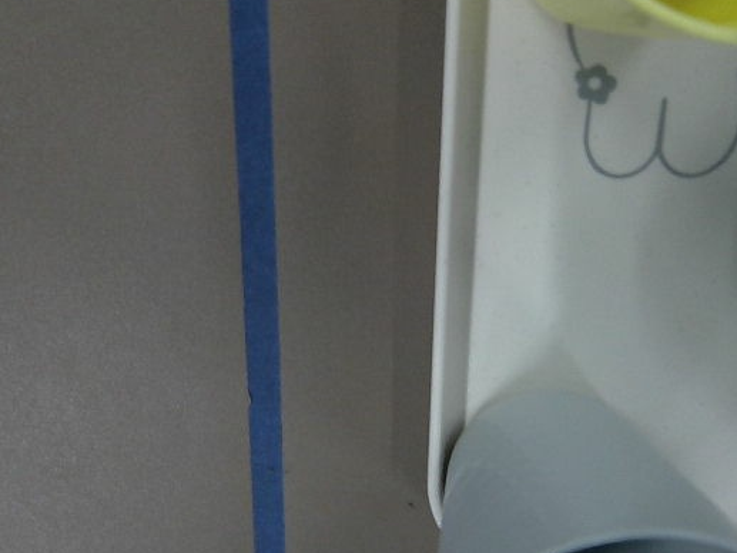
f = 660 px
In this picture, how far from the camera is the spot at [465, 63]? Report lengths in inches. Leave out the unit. 6.7
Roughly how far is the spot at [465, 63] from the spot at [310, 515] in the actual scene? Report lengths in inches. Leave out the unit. 5.6
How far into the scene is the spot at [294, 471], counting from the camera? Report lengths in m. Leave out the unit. 0.204
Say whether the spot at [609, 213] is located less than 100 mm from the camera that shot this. No
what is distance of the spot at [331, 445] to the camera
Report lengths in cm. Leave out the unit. 20.1
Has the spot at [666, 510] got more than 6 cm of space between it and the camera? Yes
